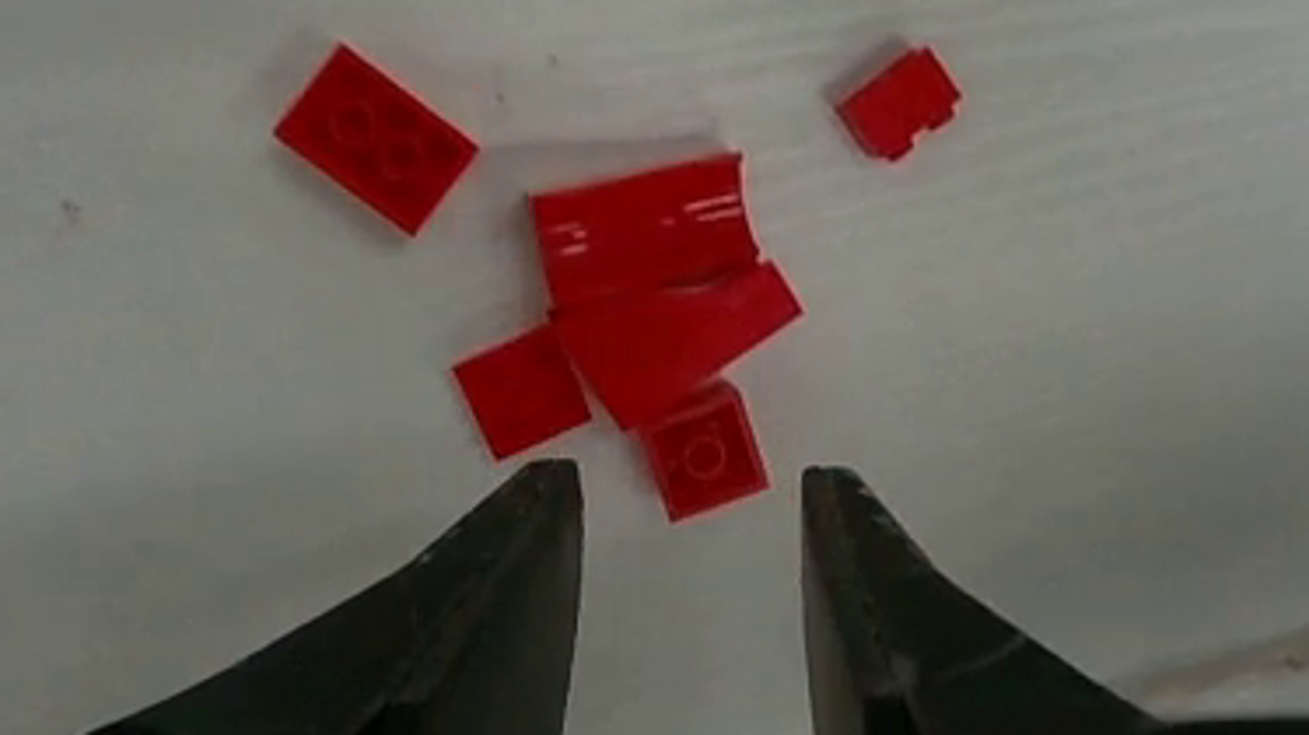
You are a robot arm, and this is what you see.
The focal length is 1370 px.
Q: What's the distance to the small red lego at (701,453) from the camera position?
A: 205 mm
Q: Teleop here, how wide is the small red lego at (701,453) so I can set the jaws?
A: 15 mm
